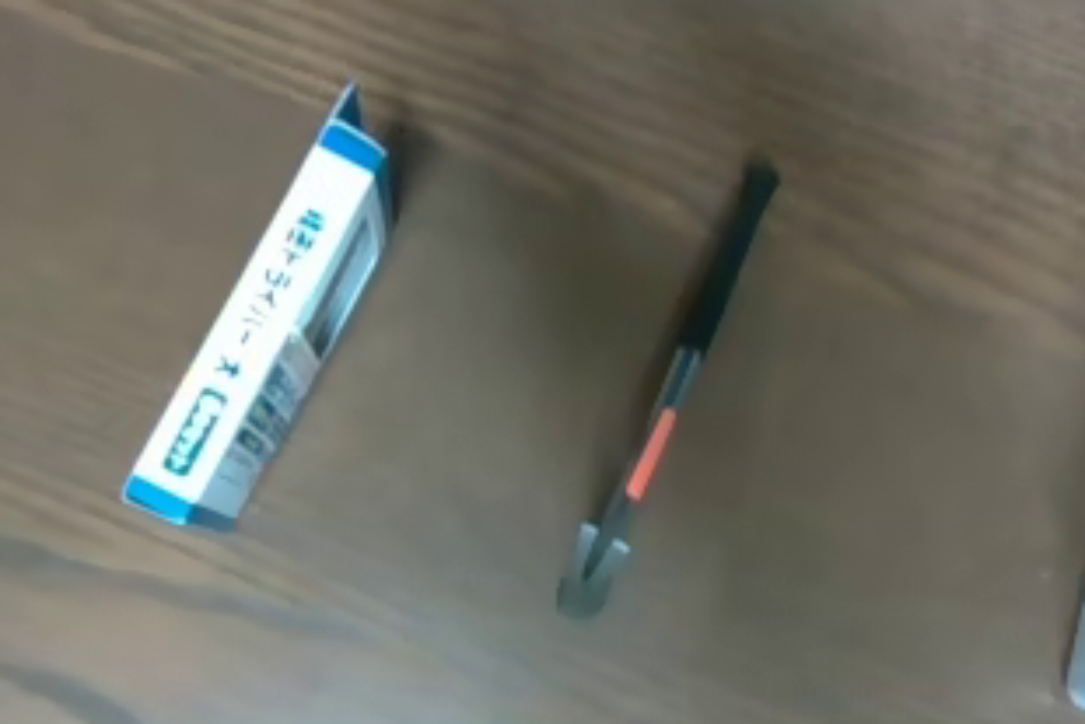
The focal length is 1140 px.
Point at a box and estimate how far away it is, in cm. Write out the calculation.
Location: (239, 400)
Edges: (172, 519), (381, 146)
Size in pixels = √((381 - 172)² + (519 - 146)²) = 428 px
True size ≈ 13.2 cm
Distance from the camera = focal length · true size / size in pixels = 1140 · 13.2 / 428 = 35.2 cm
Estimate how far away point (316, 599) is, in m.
0.41
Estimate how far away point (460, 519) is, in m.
0.41
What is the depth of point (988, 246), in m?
0.44
